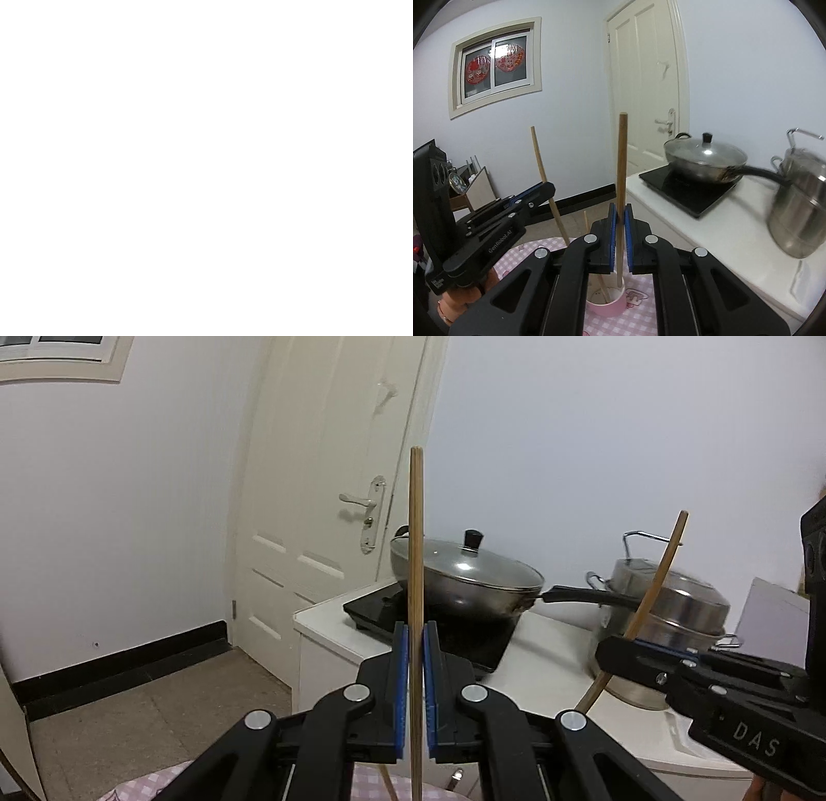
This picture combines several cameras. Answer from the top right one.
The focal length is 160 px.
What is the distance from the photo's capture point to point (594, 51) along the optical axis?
1.316 meters

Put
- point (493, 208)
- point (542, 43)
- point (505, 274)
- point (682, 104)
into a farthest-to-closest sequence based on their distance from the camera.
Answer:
point (542, 43) > point (682, 104) > point (505, 274) > point (493, 208)

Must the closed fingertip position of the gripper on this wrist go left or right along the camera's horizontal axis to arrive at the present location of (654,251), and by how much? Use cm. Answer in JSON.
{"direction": "right", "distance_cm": 1.7}

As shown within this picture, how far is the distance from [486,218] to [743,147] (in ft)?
2.773

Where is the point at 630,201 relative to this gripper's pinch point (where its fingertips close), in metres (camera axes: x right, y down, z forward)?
(0.043, 0.088, 0.462)

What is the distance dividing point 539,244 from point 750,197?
755mm

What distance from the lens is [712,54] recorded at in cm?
53.1

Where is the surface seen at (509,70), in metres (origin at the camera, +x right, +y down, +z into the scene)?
(-1.068, -0.962, 1.067)

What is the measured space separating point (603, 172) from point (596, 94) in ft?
2.859

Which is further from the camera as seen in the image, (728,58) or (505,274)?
(728,58)

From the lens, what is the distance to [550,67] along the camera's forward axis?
1194mm

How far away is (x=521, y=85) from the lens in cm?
118.4

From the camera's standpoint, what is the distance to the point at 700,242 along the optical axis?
32.5 centimetres

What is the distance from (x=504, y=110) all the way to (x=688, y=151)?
59.09 inches

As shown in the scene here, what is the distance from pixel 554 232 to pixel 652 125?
4.271ft

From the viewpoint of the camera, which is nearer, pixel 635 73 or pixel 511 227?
pixel 511 227

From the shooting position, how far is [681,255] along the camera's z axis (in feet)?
0.232

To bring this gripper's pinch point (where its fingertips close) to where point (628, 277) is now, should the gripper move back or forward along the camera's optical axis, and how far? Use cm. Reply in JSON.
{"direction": "forward", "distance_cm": 19.4}

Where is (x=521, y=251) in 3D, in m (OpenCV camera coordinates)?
(-0.304, 0.260, 0.381)

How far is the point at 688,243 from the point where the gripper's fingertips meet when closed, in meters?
0.327

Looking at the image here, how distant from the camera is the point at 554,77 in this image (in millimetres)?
1248

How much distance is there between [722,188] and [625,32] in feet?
4.584

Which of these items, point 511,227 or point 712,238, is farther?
point 712,238

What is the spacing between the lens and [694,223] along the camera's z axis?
0.389m

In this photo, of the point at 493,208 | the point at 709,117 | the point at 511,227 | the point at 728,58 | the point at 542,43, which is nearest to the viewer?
the point at 511,227

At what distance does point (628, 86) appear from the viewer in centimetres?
122.4

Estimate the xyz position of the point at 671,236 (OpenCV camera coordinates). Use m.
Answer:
(0.152, 0.193, 0.410)
